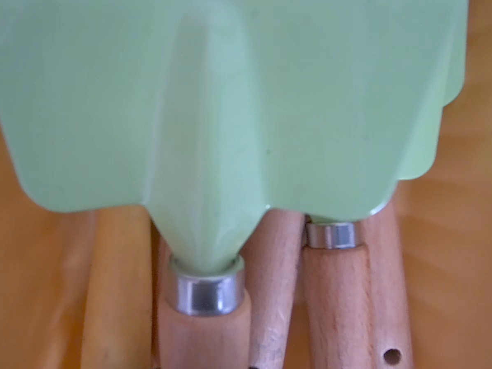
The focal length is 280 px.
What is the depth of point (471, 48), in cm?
9.3
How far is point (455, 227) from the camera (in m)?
0.10
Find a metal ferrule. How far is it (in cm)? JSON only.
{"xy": [340, 234], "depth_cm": 9.6}
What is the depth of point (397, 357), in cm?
11.3
